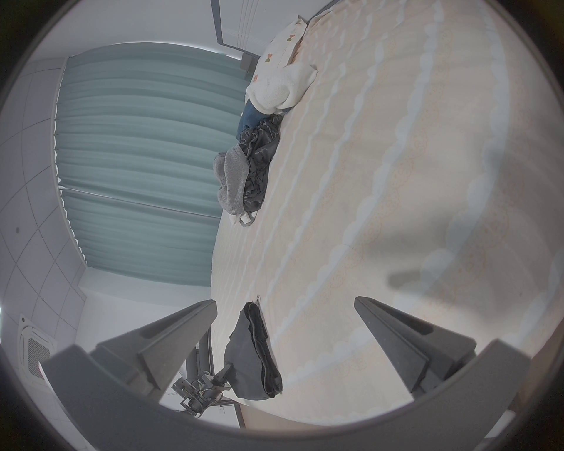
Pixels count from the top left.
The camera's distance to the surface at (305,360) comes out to 6.2 inches.
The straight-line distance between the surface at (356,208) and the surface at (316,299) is 4.5 inches.
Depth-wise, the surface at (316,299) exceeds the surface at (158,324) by 4.8 inches.
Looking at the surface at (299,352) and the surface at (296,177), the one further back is the surface at (296,177).
